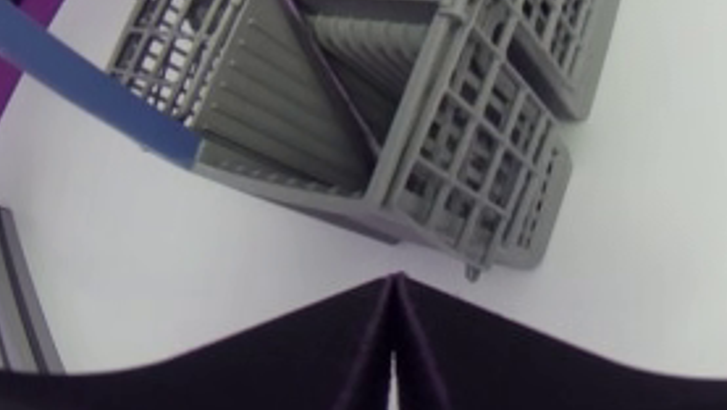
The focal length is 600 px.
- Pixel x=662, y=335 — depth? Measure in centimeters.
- ~19.1 centimeters
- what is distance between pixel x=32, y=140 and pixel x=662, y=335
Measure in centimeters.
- ~57.1 centimeters
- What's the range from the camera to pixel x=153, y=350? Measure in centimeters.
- ~34.4 centimeters
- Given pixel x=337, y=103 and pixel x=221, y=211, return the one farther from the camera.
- Pixel x=221, y=211
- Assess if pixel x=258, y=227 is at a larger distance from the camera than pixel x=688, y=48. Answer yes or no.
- Yes
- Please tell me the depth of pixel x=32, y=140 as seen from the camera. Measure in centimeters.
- ~53.8 centimeters
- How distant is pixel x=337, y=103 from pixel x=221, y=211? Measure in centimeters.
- ~15.3 centimeters
